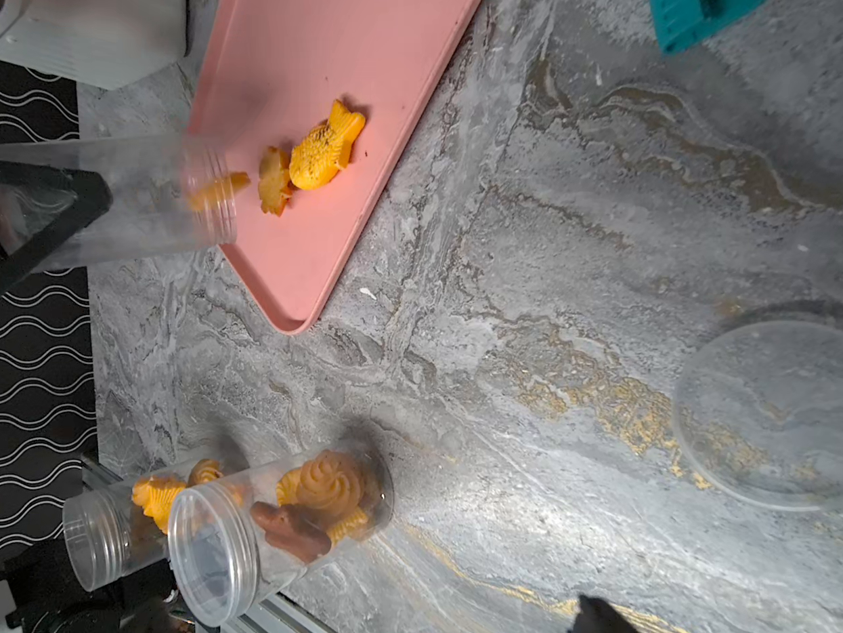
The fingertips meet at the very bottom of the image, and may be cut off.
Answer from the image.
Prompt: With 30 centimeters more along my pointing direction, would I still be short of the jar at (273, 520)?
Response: no

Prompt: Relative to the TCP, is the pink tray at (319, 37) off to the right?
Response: no

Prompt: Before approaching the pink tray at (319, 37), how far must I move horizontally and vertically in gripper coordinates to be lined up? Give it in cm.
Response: left 4.2 centimeters, then up 13.7 centimeters

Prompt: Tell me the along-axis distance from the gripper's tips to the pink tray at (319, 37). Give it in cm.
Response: around 29.6 centimeters

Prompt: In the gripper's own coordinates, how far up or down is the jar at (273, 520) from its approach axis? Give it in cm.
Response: down 8.5 centimeters

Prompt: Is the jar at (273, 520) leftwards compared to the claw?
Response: yes

